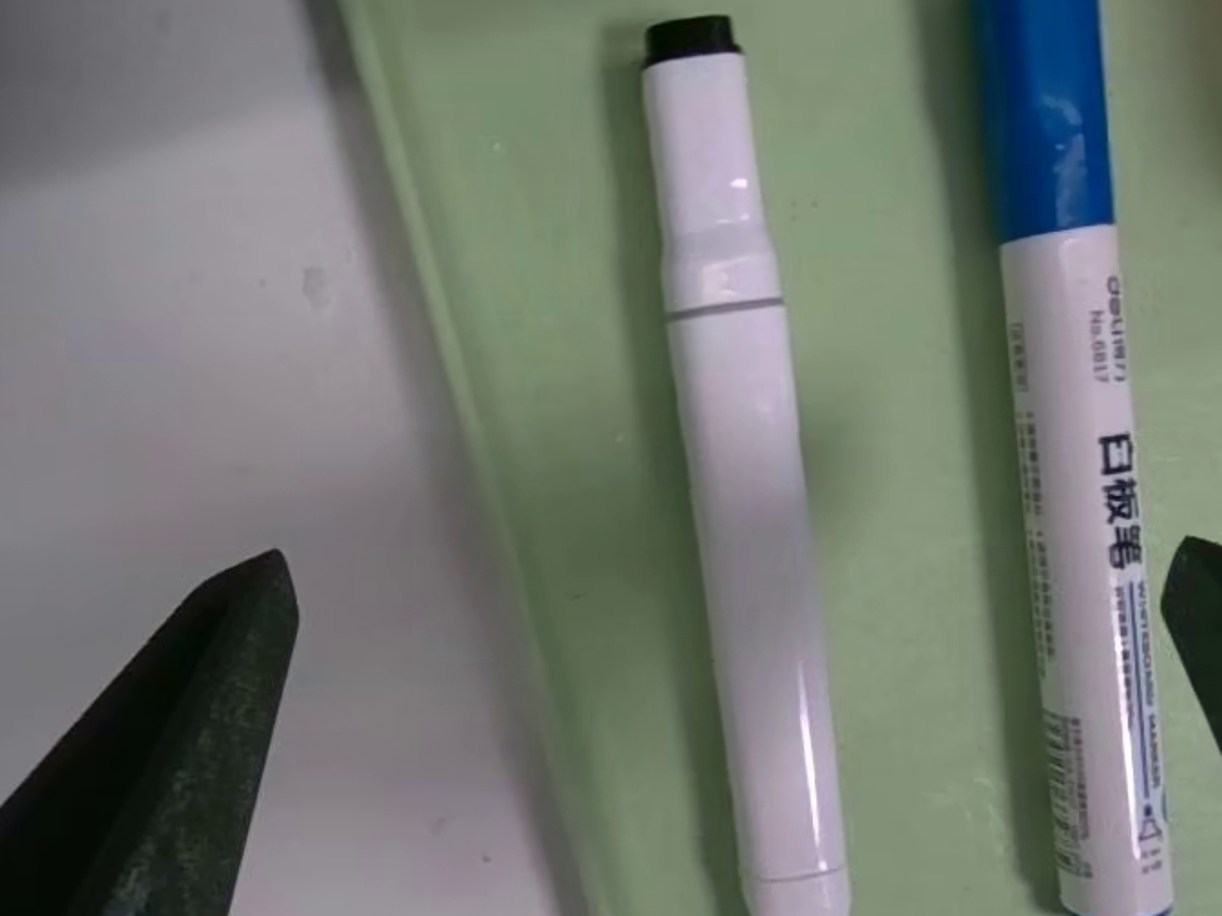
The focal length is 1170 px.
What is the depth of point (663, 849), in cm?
18.4
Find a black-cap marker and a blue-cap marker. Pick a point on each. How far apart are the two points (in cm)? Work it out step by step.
Black-cap marker: pixel (754, 692), depth ≈ 16.6 cm
Blue-cap marker: pixel (1088, 565), depth ≈ 16.4 cm
Offset in the image plane ≈ 5.0 cm
Depth offset = 16.6 − 16.4 = 0.2 cm
Total distance = √(offset in the image plane² + depth offset²) = √(5.0² + 0.2²) = 5.0 cm
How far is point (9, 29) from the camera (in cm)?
15.7
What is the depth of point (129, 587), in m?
0.17
